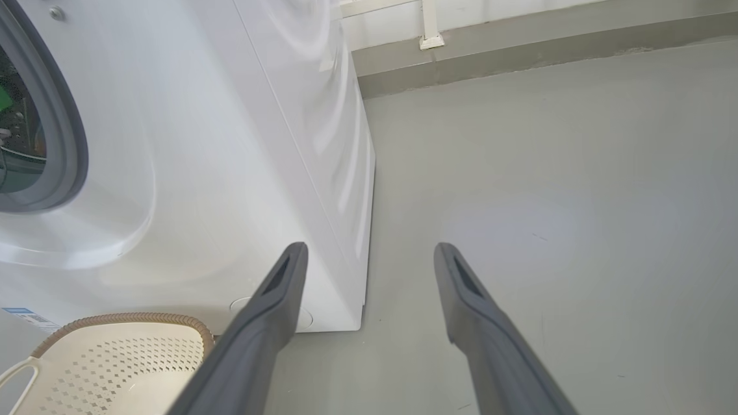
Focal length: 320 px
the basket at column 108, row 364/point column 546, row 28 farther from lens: point column 546, row 28
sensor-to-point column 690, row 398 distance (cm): 31.1
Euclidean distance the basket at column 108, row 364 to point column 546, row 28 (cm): 122.6
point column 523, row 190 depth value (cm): 56.5
